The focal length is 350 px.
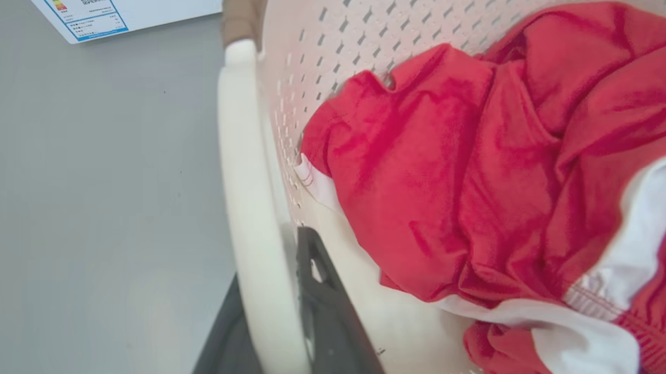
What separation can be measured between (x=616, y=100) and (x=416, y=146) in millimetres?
92

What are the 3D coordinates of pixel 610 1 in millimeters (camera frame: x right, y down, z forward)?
(147, -99, 201)

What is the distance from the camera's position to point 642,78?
175 mm

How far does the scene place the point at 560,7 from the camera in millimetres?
201

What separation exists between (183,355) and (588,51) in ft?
0.946

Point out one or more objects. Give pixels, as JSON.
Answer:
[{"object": "grey floor", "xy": [16, 224]}]

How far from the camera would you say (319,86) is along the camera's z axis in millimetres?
177

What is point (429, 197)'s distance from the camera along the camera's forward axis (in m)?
0.194

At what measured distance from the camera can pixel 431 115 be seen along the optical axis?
0.204 metres

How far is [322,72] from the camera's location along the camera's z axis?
0.568 feet

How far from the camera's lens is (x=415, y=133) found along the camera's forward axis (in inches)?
7.88

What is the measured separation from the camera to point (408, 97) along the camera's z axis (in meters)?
0.205

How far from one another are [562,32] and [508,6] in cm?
3.2

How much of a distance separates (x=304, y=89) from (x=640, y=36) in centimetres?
17.5

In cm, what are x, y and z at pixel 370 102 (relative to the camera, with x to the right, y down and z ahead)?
(1.9, -4.6, 19.6)
